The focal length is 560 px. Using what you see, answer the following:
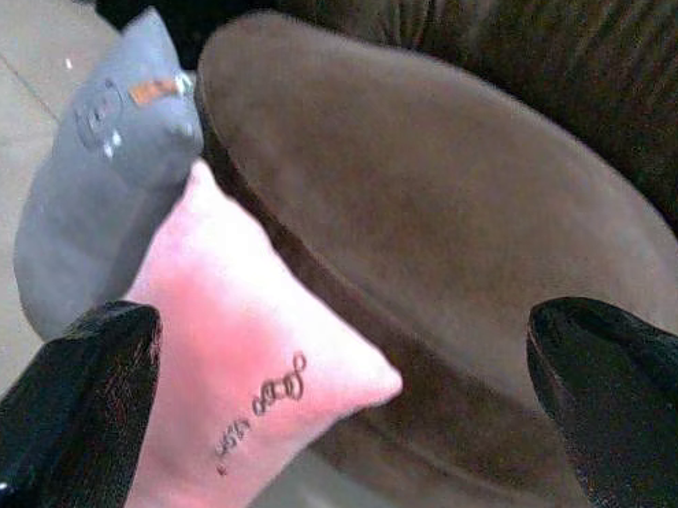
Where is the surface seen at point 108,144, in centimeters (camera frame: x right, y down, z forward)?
(-24.8, -11.7, 59.3)

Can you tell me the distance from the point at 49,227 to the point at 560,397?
704mm

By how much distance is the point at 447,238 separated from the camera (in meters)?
0.526

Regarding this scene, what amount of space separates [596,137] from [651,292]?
342 millimetres

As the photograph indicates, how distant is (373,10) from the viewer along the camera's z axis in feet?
2.702

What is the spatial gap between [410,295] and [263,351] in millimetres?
139

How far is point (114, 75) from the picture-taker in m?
0.631

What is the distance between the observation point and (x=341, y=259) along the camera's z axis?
0.519 m

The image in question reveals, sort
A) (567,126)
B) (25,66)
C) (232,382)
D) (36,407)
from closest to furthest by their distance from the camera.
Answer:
(36,407)
(232,382)
(567,126)
(25,66)

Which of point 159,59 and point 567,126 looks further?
point 567,126

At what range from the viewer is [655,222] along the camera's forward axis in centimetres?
75.4

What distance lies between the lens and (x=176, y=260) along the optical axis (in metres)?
0.498

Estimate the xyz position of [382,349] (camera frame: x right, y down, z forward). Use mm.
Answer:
(39, 88, 516)

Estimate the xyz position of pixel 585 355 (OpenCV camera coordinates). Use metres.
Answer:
(0.037, 0.015, 0.087)

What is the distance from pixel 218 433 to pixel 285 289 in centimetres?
13.6

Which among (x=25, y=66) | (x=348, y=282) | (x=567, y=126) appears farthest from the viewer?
(x=25, y=66)

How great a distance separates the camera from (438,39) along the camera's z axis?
0.890 m

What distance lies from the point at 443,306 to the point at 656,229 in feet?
1.299

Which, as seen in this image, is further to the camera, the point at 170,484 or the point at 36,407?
the point at 170,484

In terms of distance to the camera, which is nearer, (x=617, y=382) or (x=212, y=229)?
(x=617, y=382)

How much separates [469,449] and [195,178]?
1.239ft

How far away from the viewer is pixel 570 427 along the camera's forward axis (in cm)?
9.4

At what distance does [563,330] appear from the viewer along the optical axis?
3.68 inches
